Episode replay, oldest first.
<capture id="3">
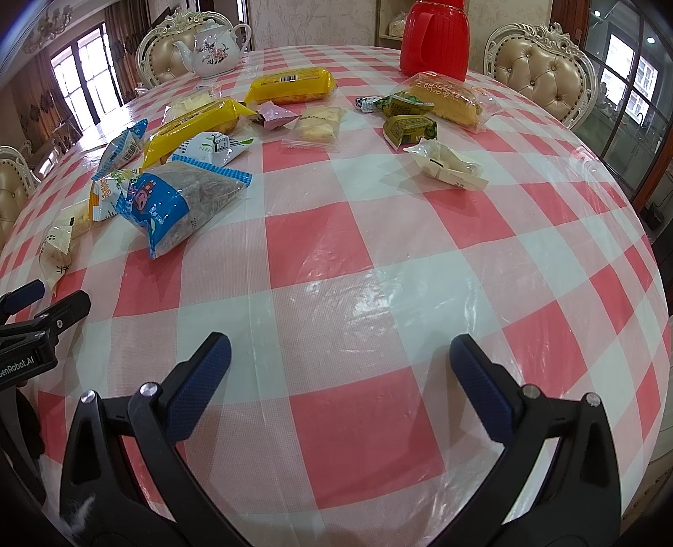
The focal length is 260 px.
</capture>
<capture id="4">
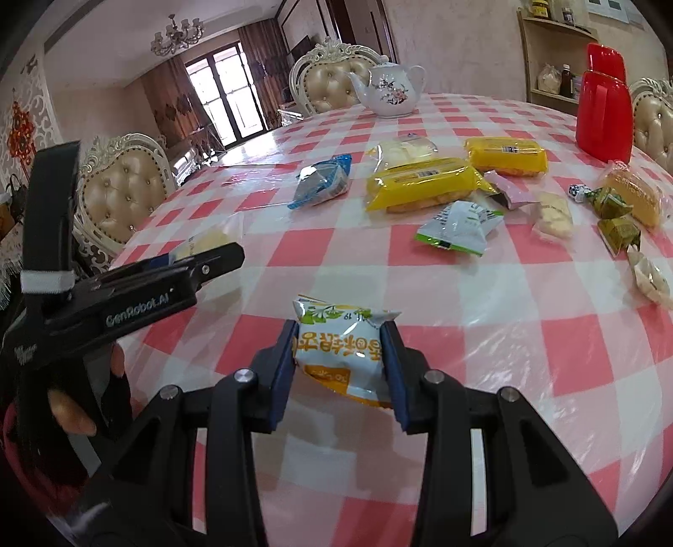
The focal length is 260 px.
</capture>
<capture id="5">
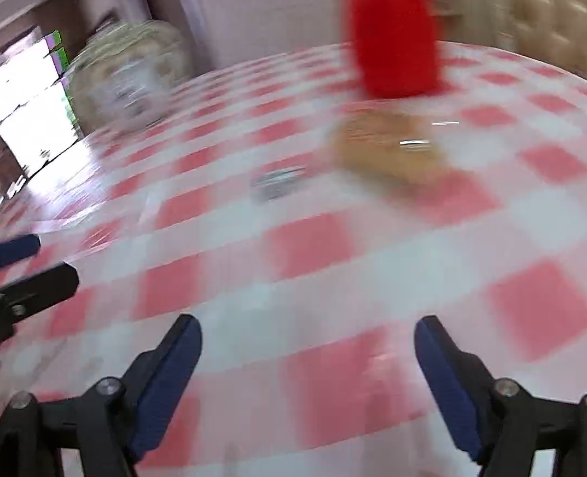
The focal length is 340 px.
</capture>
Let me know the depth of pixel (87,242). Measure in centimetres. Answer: Around 32.8 cm.
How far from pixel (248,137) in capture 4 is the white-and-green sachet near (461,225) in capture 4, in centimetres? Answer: Around 533.0 cm.
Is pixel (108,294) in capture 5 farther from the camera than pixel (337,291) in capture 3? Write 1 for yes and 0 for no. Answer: 1
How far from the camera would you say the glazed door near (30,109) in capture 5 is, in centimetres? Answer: Around 357.3 cm.
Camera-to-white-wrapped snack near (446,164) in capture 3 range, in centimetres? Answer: Around 16.9 cm.
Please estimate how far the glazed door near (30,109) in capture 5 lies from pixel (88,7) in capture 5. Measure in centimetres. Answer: Around 172.7 cm.
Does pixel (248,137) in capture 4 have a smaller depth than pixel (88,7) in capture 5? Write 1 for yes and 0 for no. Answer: 0
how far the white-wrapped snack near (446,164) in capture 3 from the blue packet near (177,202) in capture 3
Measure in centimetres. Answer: Around 18.1 cm.
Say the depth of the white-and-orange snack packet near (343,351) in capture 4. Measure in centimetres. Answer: Around 10.1 cm.
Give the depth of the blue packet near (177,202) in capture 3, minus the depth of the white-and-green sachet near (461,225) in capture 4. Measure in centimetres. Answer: -5.5 cm.
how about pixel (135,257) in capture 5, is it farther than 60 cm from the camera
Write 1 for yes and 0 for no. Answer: 0
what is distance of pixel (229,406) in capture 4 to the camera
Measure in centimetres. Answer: Around 6.3 cm.
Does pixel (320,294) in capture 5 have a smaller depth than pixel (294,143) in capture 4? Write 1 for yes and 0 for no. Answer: 1
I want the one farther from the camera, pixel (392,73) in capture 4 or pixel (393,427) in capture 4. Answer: Pixel (392,73) in capture 4.
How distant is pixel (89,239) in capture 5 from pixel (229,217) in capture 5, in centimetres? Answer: Around 18.5 cm.
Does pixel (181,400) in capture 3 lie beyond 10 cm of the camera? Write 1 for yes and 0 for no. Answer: 0
